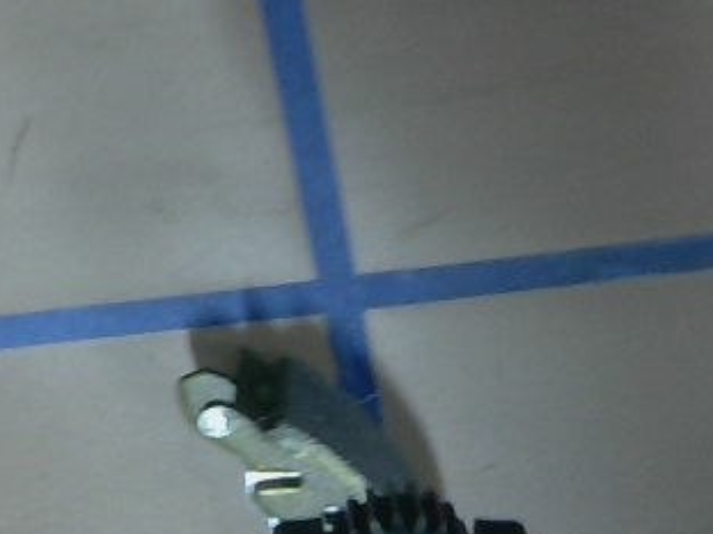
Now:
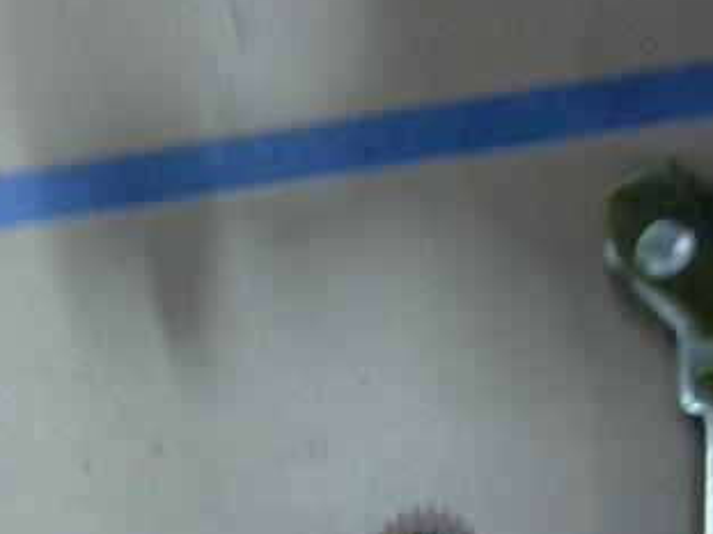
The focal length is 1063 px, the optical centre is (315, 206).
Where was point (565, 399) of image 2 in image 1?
[181, 491]
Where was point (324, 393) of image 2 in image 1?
[15, 483]
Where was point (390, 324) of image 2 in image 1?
[57, 442]
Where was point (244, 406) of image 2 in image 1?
out of view
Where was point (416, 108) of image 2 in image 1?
[61, 309]
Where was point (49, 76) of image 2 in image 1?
out of view
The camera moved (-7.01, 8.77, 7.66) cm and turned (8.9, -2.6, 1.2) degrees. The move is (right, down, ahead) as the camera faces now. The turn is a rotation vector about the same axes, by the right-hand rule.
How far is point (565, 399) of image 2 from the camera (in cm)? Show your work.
Same point in image 1: (181, 491)
Lens distortion: small
With the camera's turn undone = (181, 491) rotated by (-8.9, 2.6, -1.2) degrees = (232, 678)
Parallax in x = 232 − 565 = -333 px
Pixels from centre = 232 − 315 = -83 px
Depth = (focal length × move right − pixels from centre × move ahead) ÷ parallax = (1063 × (-7.01) − (-83) × 7.66) ÷ (-333) = (-7451.63 − (-635.78)) ÷ (-333) = -6815.85 ÷ (-333) = 20.5 cm
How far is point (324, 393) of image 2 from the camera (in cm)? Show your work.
Same point in image 1: (15, 483)
Lens distortion: small
With the camera's turn undone = (15, 483) rotated by (-8.9, 2.6, -1.2) degrees = (59, 670)
Parallax in y = 670 − 393 = 277 px
Pixels from centre = 670 − 206 = 464 px
Depth = (focal length × move down − pixels from centre × move ahead) ÷ parallax = (1063 × 8.77 − 464 × 7.66) ÷ 277 = (9322.51 − 3554.24) ÷ 277 = 5768.27 ÷ 277 = 20.8 cm
